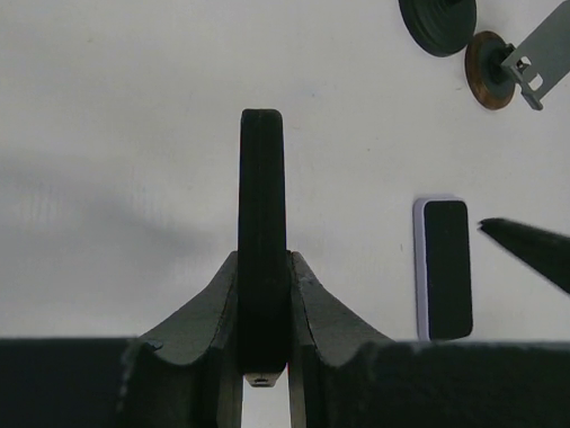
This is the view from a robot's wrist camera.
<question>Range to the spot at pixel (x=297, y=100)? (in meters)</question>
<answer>0.381 meters</answer>
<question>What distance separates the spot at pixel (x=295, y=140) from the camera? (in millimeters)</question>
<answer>378 millimeters</answer>
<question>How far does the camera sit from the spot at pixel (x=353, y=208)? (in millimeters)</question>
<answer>410 millimeters</answer>
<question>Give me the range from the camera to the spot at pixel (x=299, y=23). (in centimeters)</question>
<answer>38.5 centimeters</answer>
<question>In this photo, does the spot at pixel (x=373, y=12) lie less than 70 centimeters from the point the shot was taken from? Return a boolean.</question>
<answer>true</answer>
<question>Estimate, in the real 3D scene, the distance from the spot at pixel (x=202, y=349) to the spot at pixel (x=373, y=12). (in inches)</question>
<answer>17.2 inches</answer>
